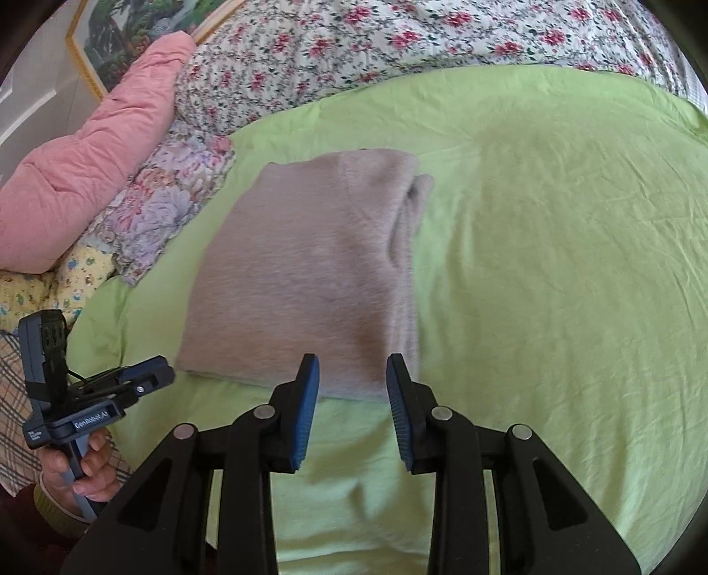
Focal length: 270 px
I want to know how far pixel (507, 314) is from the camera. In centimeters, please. 16.4 cm.
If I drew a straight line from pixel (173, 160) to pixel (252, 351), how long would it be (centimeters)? 67.4 cm.
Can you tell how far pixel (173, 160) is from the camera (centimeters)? 55.7 cm.
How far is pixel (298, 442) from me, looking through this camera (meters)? 0.070 m.
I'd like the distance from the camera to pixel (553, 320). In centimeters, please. 13.6 cm.
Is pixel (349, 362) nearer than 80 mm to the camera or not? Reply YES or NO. NO.
